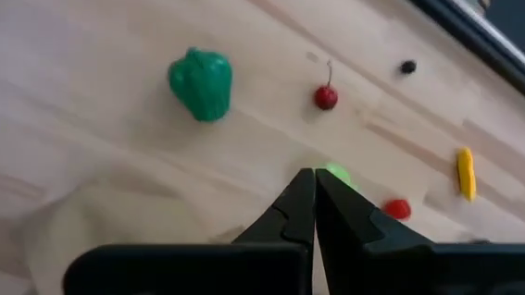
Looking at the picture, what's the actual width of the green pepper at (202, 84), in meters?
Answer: 0.045 m or so.
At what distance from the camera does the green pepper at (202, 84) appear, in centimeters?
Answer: Roughly 21.9 cm from the viewpoint.
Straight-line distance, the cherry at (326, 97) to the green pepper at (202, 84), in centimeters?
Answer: It comes to 11.8 cm.
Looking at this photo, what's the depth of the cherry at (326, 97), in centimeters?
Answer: About 28.4 cm from the camera.
